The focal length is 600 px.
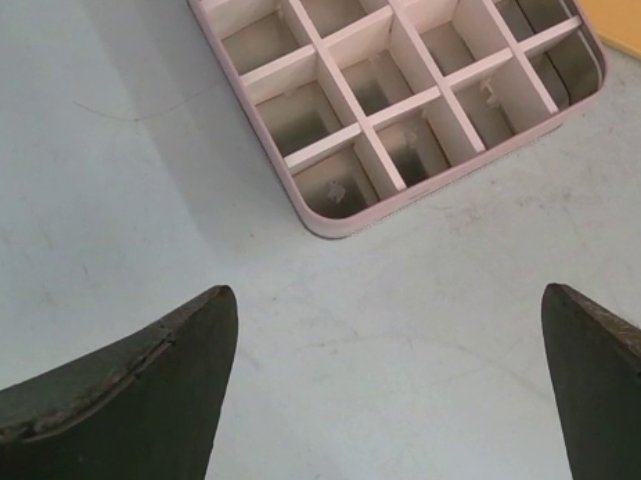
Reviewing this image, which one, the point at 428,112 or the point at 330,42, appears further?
the point at 428,112

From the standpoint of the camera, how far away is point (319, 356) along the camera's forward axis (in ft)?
1.09

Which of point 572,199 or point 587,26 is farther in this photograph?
point 572,199

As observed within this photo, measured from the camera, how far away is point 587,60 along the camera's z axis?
316 mm

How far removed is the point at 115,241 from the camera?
339 millimetres

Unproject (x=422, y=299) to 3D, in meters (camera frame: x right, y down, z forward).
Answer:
(0.059, 0.034, 0.338)

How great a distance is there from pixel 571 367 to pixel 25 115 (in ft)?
1.07

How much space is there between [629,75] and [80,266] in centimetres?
34.7

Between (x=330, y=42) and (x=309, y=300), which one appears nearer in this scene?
(x=330, y=42)

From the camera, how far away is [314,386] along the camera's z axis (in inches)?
13.04

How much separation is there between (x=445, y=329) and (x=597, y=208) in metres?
0.12

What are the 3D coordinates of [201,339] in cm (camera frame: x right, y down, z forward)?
(-2.3, 2.0, 12.5)

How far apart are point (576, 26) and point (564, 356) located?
0.24 metres

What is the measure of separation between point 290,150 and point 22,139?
14.4 cm

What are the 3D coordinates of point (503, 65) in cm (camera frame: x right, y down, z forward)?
(10.1, -9.6, 31.5)

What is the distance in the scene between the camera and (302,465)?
32.6 centimetres

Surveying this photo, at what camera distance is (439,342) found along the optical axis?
335mm

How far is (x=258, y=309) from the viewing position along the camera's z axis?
13.22 inches

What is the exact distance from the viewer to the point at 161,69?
35.2 centimetres

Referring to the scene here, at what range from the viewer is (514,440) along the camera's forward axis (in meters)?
0.33

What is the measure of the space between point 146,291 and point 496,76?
0.23m
